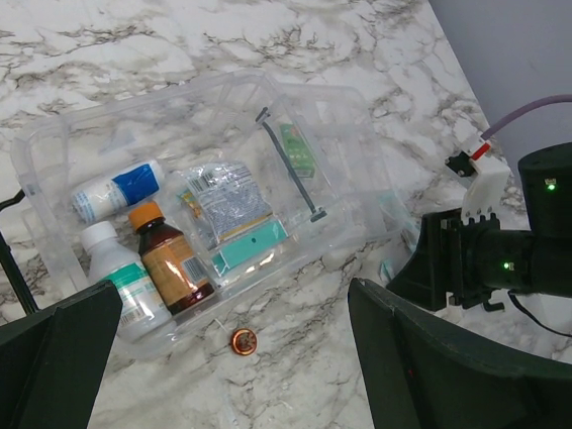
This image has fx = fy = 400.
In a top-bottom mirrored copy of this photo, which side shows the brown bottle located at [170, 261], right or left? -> Left
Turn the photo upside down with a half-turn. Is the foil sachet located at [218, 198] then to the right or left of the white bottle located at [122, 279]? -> Left
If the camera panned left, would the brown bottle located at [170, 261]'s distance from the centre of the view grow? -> No
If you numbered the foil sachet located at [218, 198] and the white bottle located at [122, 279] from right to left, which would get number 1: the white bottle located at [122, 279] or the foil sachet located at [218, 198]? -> The foil sachet
